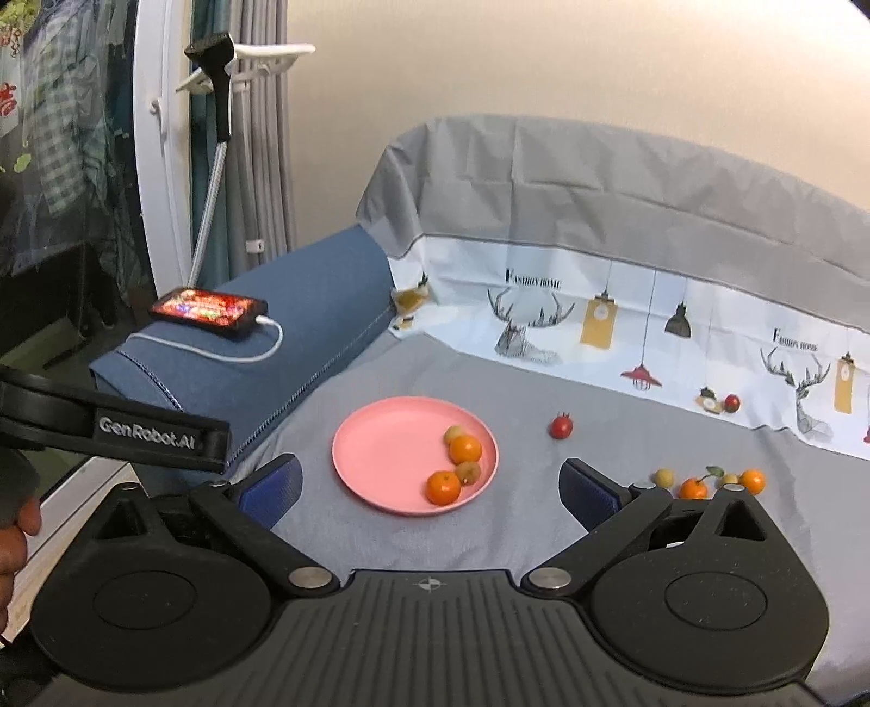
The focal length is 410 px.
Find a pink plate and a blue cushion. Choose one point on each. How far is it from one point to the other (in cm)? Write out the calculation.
Pink plate: pixel (381, 463), depth ≈ 48.1 cm
Blue cushion: pixel (261, 348), depth ≈ 45.3 cm
Offset in the image plane ≈ 19.6 cm
Depth offset = 48.1 - 45.3 = 2.8 cm
Distance = sqrt(offset in the image plane^2 + depth offset^2) = sqrt(19.6^2 + 2.8^2) = 19.8 cm
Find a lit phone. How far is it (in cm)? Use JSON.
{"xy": [210, 309], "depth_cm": 45.2}
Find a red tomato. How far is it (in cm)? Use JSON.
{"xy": [560, 427], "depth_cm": 53.9}
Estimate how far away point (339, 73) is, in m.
0.896
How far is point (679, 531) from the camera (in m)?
0.076
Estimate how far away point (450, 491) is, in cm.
42.3
